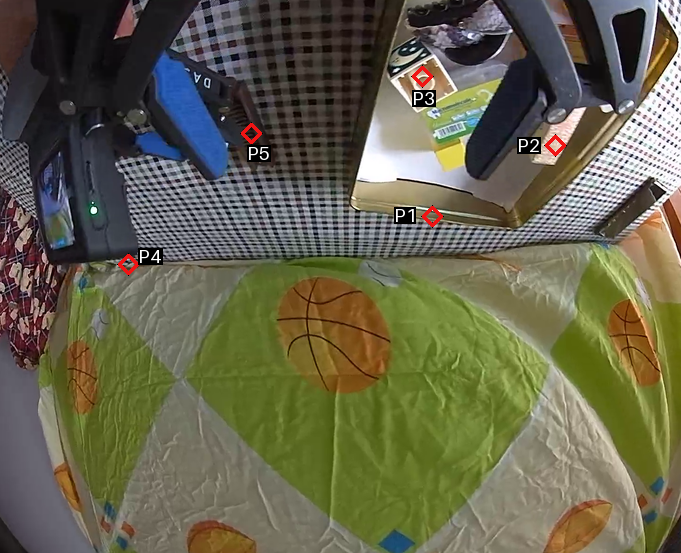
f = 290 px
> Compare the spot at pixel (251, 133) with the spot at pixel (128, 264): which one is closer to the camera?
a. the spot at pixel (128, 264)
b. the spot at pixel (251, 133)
b
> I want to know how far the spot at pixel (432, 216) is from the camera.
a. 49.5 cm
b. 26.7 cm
b
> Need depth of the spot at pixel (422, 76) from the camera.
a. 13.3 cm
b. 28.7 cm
a
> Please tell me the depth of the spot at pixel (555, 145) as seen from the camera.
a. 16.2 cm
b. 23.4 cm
a
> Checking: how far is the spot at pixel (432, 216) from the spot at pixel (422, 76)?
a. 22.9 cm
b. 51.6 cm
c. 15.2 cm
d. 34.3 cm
c
